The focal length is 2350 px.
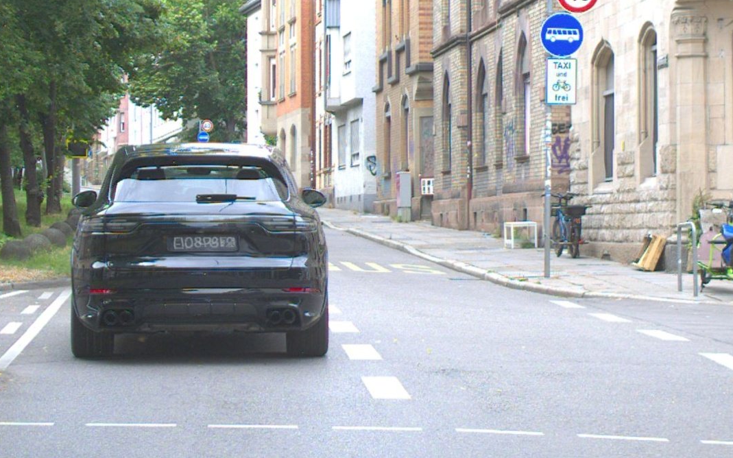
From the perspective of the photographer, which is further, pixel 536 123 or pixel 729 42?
pixel 536 123

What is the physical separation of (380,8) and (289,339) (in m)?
61.1

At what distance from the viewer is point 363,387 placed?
52.3ft

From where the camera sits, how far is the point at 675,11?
1365 inches

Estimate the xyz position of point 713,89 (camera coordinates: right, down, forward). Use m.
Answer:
(4.89, -1.96, 33.27)

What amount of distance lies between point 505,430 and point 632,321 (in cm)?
1061

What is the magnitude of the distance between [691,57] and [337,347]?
56.0 ft

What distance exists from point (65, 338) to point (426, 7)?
4820 cm

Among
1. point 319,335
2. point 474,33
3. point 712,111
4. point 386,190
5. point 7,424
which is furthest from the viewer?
point 386,190

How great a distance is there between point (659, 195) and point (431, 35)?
30669mm

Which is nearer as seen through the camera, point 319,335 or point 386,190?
point 319,335

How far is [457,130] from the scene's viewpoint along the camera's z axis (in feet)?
201

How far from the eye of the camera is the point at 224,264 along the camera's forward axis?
16.8 meters

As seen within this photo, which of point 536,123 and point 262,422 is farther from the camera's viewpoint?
point 536,123

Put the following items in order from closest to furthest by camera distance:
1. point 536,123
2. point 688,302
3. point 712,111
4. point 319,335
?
point 319,335, point 688,302, point 712,111, point 536,123

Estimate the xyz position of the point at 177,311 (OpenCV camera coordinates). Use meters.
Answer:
(-1.35, 0.59, 16.82)

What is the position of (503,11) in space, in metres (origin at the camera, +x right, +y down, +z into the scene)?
(3.20, -5.02, 54.79)

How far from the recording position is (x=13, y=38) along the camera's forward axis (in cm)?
3761

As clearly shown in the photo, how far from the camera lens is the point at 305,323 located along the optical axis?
17.1 meters

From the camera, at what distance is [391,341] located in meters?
20.1

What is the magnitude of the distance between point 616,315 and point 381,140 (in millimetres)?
53390

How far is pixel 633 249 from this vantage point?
37619mm

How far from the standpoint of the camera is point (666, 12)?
3544 centimetres
